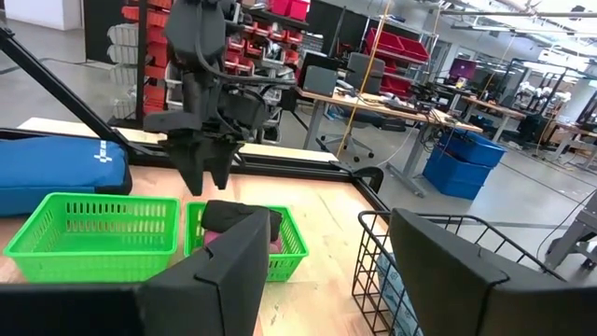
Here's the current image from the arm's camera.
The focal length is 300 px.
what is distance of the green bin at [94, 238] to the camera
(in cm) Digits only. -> 38.9
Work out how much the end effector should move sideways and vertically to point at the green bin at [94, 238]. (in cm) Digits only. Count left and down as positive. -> (28.0, 16.5)
